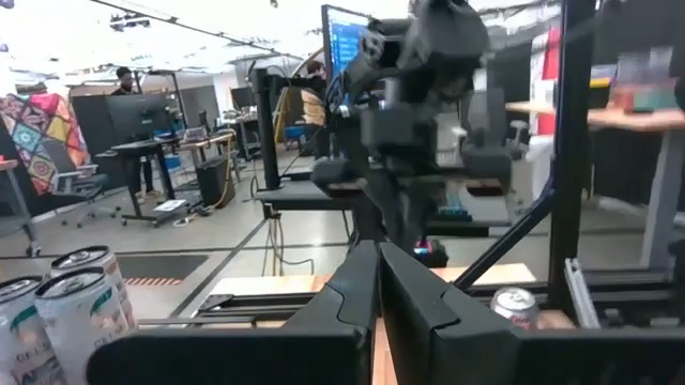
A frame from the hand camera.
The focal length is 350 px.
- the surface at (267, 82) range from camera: 1.09 m
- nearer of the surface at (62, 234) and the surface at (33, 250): the surface at (33, 250)
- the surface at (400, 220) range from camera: 0.32 m
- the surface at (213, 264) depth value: 2.89 m
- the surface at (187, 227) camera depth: 3.80 m
